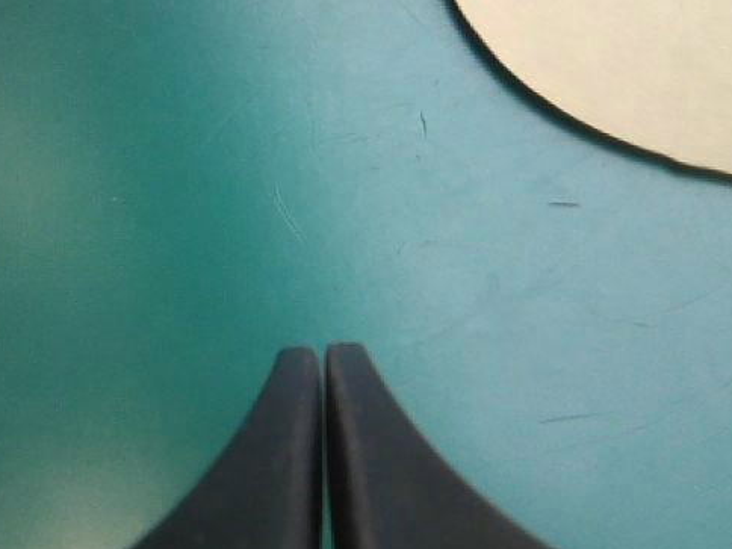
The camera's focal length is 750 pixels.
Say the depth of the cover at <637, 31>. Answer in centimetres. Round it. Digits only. 25
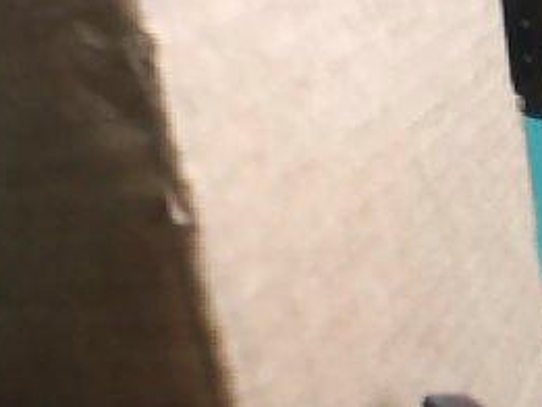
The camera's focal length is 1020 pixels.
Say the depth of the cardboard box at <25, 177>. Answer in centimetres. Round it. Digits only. 10
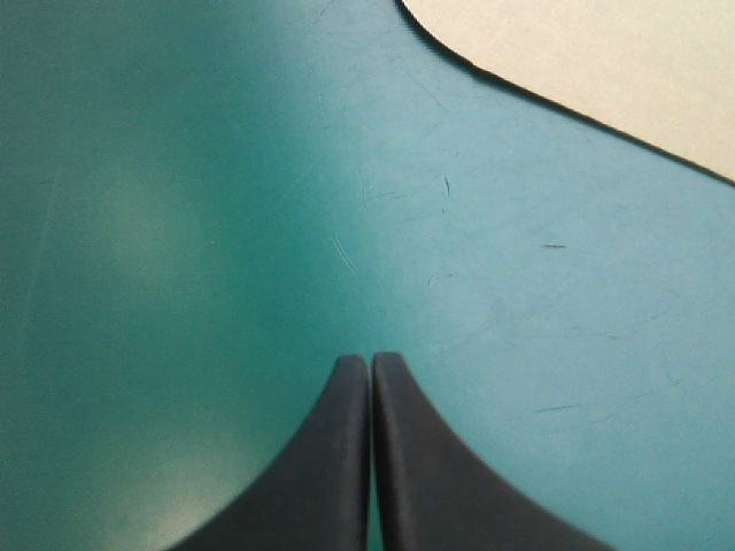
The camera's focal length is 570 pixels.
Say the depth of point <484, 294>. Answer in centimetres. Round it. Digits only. 23
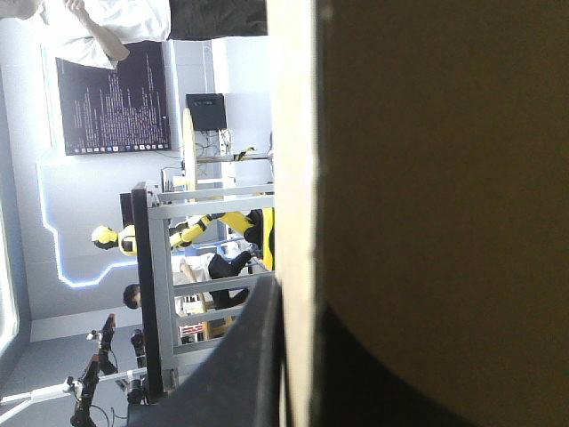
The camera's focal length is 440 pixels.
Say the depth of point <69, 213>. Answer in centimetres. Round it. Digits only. 434
